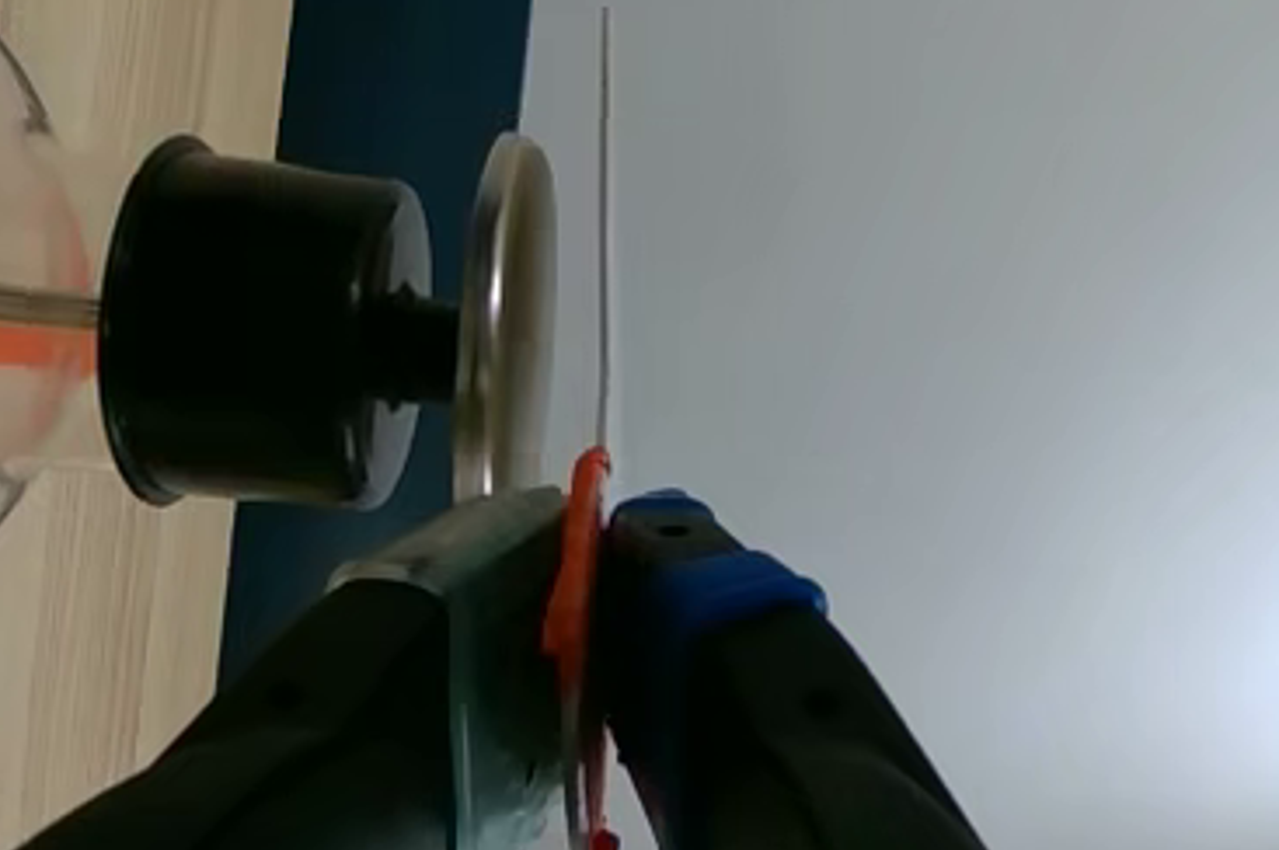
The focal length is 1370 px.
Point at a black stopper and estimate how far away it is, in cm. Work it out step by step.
Pixel: (277, 336)
Edge pixels: (102, 319), (458, 325)
Span in pixels = sqrt((458 - 102)^2 + (325 - 319)^2) = 356 px
Actual span ≈ 3.4 cm
Distance from the camera = focal length * actual span / span in pixels = 1370 * 3.4 / 356 = 13.1 cm
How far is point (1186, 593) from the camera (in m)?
1.605
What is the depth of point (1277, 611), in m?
1.620
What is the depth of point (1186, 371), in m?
1.296
